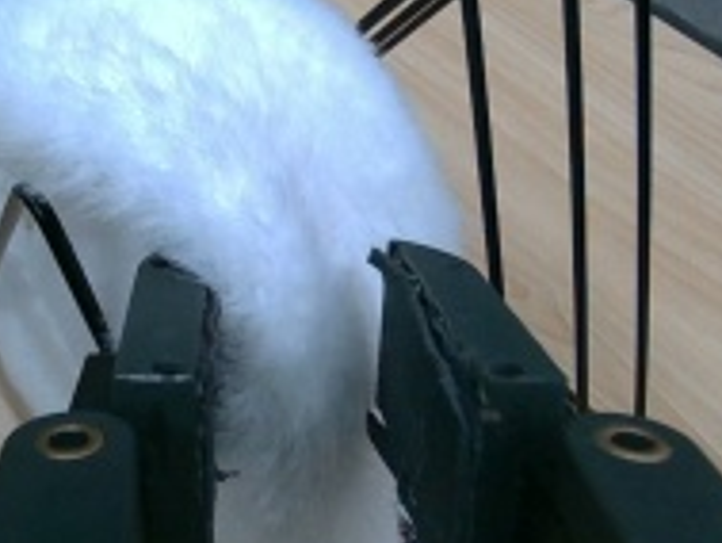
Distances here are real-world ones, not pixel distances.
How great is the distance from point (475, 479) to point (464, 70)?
0.35 metres

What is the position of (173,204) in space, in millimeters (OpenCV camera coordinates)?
(-23, -8, 101)

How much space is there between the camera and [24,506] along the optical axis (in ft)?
0.19

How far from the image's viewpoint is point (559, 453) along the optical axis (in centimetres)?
7.4

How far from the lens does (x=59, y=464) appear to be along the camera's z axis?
0.06 m

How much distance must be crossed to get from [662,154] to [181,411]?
36.3 centimetres

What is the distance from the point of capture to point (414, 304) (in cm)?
9.5

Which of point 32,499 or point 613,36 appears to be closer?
point 32,499

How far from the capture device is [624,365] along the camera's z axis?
0.34 metres

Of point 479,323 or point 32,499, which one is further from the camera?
point 479,323

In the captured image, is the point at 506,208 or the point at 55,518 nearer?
the point at 55,518

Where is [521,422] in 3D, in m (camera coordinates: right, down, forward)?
(0.014, 0.013, 0.077)

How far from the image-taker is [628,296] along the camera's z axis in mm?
353

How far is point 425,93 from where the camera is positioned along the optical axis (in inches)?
15.55

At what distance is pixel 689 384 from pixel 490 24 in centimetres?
19.9

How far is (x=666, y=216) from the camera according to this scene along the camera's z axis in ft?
1.25
